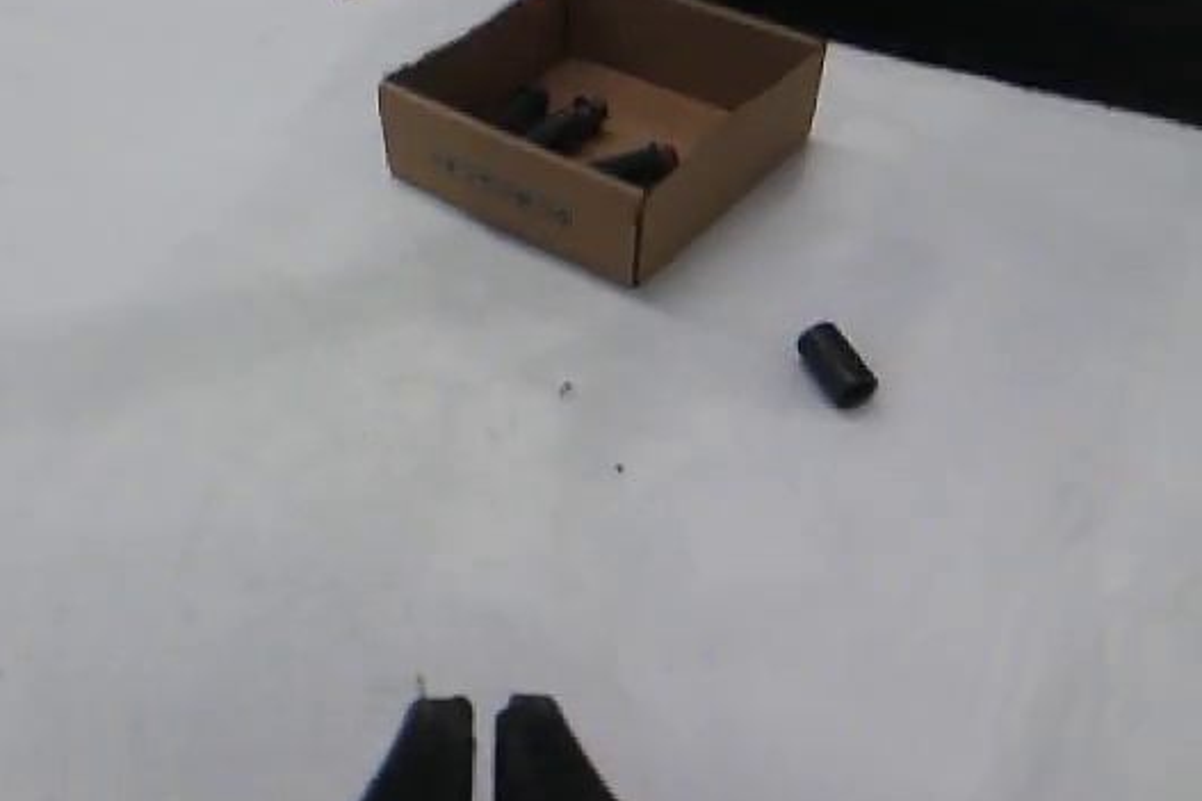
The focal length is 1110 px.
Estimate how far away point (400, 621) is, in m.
0.377
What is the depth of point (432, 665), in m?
0.365
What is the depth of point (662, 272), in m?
0.494
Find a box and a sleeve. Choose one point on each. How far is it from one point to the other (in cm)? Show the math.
Box: at (518, 181), depth ≈ 48.7 cm
Sleeve: at (835, 366), depth ≈ 43.0 cm
Difference across the image ≈ 14.8 cm
Depth difference = 48.7 - 43.0 = 5.7 cm
Total distance = √(difference across the image² + depth difference²) = √(14.8² + 5.7²) = 15.9 cm
